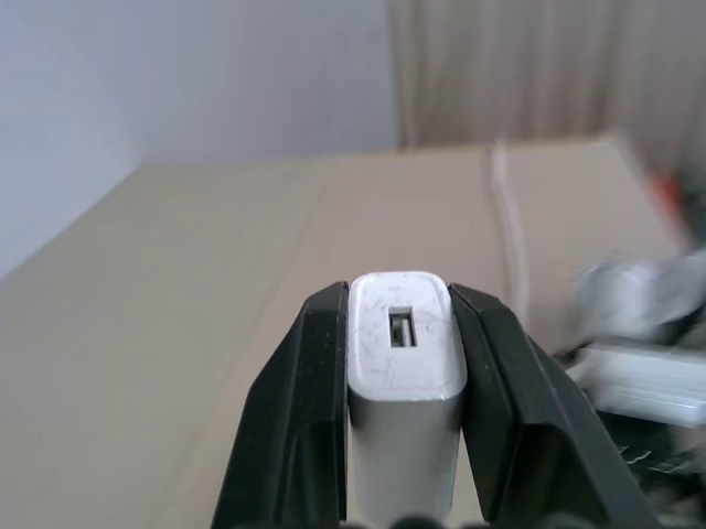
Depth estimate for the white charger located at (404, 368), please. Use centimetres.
Depth: 7.6 cm.
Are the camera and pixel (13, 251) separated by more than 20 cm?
yes
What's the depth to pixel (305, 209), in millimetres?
Approximately 572 mm.
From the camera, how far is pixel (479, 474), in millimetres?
I'd estimate 71 mm.
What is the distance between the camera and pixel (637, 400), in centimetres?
Approximately 17.2 cm.
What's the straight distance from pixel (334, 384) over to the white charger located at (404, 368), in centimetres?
Approximately 1.7 cm.
